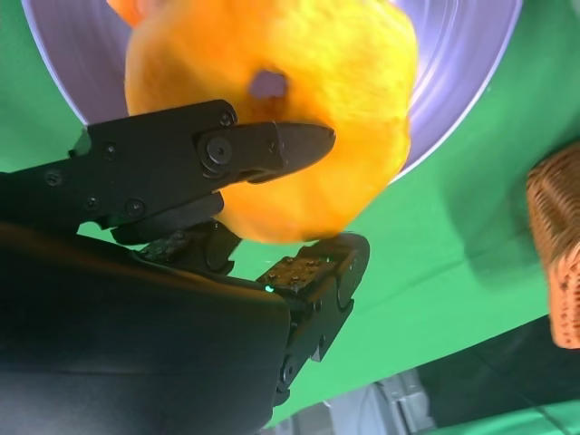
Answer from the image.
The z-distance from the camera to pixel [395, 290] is thirty-four centimetres.
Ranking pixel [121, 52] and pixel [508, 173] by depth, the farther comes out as pixel [508, 173].
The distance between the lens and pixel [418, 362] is forty-seven centimetres.
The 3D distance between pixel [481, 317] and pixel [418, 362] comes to eleven centimetres.
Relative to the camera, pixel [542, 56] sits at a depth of nineteen centimetres.
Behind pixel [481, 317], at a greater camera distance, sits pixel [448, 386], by thirty-three centimetres.
